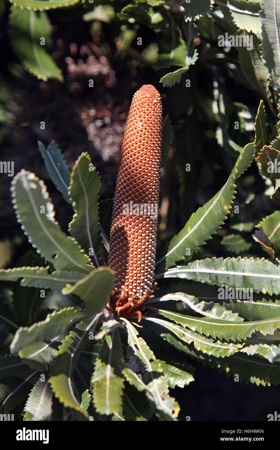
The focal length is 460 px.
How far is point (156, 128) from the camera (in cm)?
29.1
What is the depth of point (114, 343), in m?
0.275
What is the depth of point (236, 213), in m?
0.381
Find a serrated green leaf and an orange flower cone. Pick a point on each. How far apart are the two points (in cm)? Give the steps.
Serrated green leaf: at (207, 214), depth ≈ 29.1 cm
Orange flower cone: at (137, 205), depth ≈ 28.9 cm
Gap across the image ≈ 4.5 cm
Depth gap = 29.1 - 28.9 = 0.2 cm
Total distance = √(gap across the image² + depth gap²) = √(4.5² + 0.2²) = 4.5 cm
